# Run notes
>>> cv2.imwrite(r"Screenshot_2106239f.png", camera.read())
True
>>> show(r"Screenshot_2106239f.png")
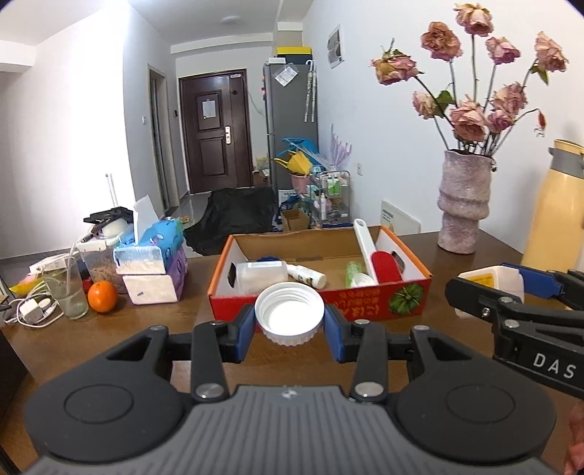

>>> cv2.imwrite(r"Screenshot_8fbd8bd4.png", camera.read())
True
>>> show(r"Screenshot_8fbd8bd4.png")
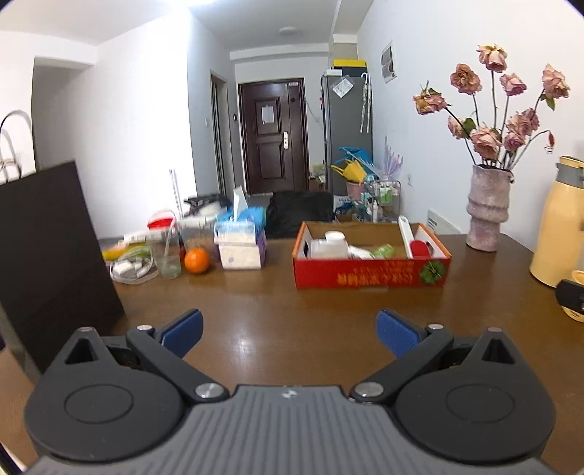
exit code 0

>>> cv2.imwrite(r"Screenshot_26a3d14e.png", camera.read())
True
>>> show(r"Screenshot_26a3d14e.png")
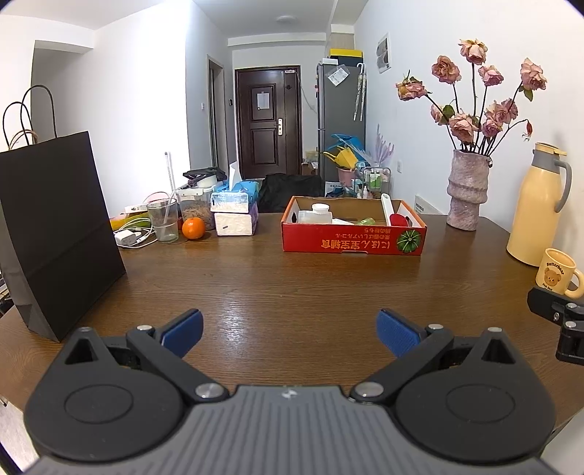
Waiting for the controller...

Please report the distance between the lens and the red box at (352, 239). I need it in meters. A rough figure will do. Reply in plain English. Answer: From the lens, the red box at (352, 239) is about 0.6 metres away.
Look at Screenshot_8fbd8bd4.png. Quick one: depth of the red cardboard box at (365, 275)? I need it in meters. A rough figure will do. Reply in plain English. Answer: The estimated depth of the red cardboard box at (365, 275) from the camera is 0.5 metres.
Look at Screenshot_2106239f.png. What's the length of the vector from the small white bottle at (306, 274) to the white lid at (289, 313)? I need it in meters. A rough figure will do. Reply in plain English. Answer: The white lid at (289, 313) lies at a distance from the small white bottle at (306, 274) of about 0.3 metres.
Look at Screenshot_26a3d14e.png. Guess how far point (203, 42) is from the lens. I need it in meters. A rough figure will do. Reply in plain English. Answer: The range from the camera to point (203, 42) is 2.6 metres.
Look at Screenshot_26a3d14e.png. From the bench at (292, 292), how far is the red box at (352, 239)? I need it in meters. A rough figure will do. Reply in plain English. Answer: From the bench at (292, 292) to the red box at (352, 239) it is 0.2 metres.
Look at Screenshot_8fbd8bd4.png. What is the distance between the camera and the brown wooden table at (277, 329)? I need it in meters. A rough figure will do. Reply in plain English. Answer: The camera is separated from the brown wooden table at (277, 329) by 0.4 metres.
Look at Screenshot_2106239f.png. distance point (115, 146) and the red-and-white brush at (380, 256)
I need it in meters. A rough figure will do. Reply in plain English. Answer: The distance from point (115, 146) to the red-and-white brush at (380, 256) is 2.7 metres.
